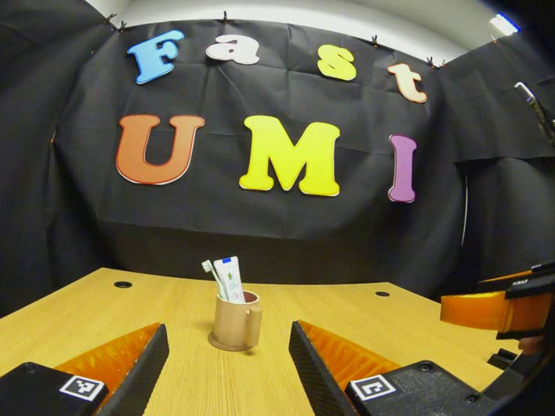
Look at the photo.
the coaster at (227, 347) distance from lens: 35.6 cm
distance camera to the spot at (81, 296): 40.6 cm
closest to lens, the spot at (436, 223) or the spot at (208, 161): The spot at (208, 161)
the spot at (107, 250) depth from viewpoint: 67.0 cm
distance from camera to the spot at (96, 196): 64.8 cm
